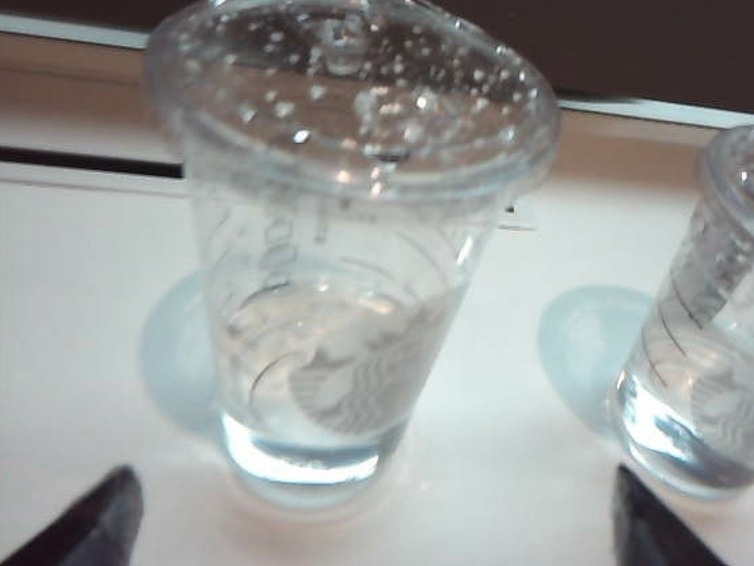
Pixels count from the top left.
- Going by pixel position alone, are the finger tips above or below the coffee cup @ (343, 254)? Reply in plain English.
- In the camera image, the finger tips are below the coffee cup @ (343, 254).
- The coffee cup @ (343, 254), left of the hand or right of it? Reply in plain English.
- Horizontally, the coffee cup @ (343, 254) is offset from the gripper to the left.
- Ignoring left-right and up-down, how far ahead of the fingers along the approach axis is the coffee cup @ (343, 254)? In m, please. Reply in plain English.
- Looking down the gripper's axis, the fingertips are behind the coffee cup @ (343, 254) by 0.051m.
